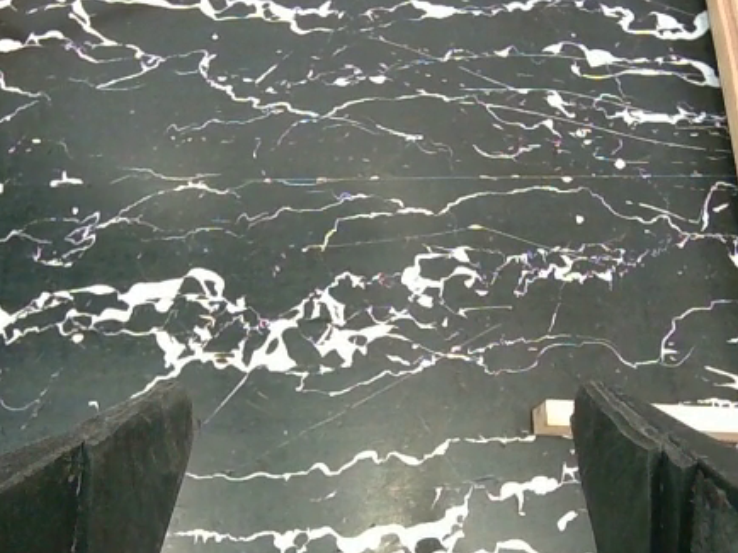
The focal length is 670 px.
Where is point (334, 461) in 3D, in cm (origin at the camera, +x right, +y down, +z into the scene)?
(-1.6, 8.8, 31.6)

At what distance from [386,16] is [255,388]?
9.89 inches

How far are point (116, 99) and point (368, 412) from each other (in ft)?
0.76

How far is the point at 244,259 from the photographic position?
35.9cm

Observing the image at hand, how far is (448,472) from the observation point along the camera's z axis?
0.32 metres

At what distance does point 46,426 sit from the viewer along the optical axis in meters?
0.32

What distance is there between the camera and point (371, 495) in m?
0.31

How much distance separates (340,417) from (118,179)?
0.18 metres

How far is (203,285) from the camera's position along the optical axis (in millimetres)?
352

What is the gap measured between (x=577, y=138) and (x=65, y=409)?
0.32 meters

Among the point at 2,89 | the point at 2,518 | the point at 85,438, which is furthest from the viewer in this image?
the point at 2,89

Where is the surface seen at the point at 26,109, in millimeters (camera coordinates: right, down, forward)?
(-191, -92, 392)

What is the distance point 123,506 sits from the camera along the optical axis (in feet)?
0.37

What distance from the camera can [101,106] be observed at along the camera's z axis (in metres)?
0.40

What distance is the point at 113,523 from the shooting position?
110 millimetres

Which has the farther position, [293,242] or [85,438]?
[293,242]

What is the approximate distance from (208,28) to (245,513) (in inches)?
11.28

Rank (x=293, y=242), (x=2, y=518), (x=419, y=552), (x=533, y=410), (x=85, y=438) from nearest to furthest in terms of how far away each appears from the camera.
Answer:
(x=2, y=518), (x=85, y=438), (x=419, y=552), (x=533, y=410), (x=293, y=242)

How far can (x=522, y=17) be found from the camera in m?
0.44

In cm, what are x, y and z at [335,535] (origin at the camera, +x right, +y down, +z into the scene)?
(-1.5, 11.9, 30.2)

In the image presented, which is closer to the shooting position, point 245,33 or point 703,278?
point 703,278

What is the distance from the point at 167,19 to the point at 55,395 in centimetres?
23.5

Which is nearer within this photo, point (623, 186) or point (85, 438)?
point (85, 438)
